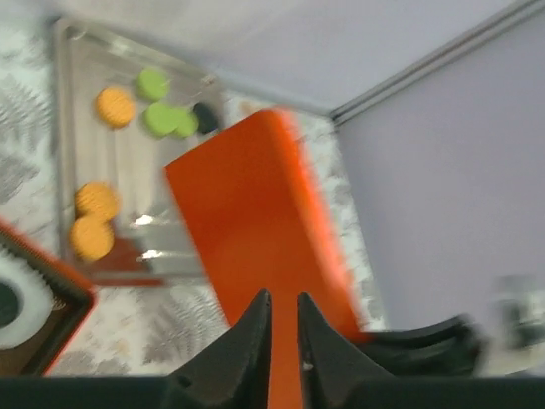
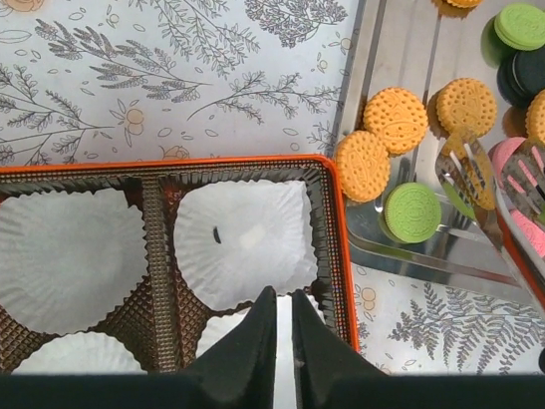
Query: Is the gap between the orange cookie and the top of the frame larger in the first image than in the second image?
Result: Yes
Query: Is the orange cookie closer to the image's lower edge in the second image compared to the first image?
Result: No
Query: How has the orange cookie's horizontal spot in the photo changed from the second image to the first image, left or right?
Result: Left
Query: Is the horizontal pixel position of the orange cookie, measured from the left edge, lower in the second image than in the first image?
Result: No
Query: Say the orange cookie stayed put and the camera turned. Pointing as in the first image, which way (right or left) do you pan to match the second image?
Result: Left
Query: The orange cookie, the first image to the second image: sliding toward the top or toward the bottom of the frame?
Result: Toward the top
